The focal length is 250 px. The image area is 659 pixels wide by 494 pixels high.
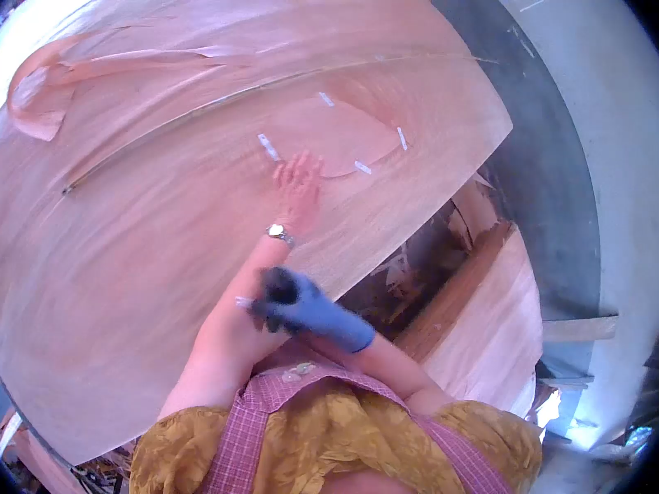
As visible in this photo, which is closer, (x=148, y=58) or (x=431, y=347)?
(x=148, y=58)

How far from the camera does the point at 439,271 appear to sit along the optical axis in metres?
1.569

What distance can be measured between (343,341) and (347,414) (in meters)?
0.132

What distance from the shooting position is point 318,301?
0.340 metres

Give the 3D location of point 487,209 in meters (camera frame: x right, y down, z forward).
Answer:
(1.369, -0.307, 1.855)

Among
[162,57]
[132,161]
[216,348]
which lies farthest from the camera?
[162,57]

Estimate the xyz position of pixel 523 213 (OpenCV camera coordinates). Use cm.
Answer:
(164.4, -26.2, 166.3)

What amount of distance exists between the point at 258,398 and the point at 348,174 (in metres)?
0.497

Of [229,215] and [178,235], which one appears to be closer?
[178,235]

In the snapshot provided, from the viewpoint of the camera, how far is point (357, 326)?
13.75 inches

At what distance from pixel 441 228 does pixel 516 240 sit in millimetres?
560

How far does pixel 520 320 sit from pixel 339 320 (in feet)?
4.646

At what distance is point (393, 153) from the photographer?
0.620 m

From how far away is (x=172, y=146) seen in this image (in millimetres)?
406

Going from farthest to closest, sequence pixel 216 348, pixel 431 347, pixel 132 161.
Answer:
pixel 431 347
pixel 132 161
pixel 216 348

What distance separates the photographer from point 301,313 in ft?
1.082

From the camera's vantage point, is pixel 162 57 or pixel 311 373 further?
pixel 162 57

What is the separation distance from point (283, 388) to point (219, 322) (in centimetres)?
12.3

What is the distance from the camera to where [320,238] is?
1.832 ft

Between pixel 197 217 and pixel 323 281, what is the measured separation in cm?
30.6

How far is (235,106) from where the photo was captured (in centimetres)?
46.2

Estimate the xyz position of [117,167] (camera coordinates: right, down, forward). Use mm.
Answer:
(-422, -155, 356)

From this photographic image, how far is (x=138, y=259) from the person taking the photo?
389mm
